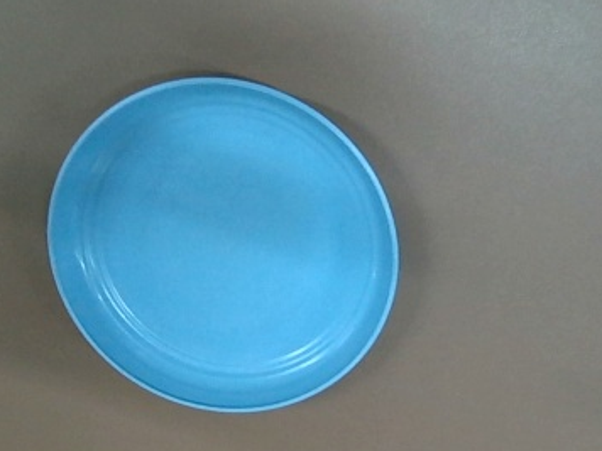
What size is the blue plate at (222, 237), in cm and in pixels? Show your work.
Actual size ≈ 19.5 cm
Edges: (65, 165), (383, 324)
Apparent size = √((383 − 65)² + (324 − 165)²) = 356 px
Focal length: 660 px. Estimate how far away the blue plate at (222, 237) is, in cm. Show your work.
Depth = focal length × actual size ÷ apparent size = 660 × 19.5 ÷ 356 = 36.2 cm
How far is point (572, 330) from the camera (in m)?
0.388
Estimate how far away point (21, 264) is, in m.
0.404
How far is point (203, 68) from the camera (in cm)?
35.1
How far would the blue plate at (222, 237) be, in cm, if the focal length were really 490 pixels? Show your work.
Depth = focal length × actual size ÷ apparent size = 490 × 19.5 ÷ 356 = 26.8 cm
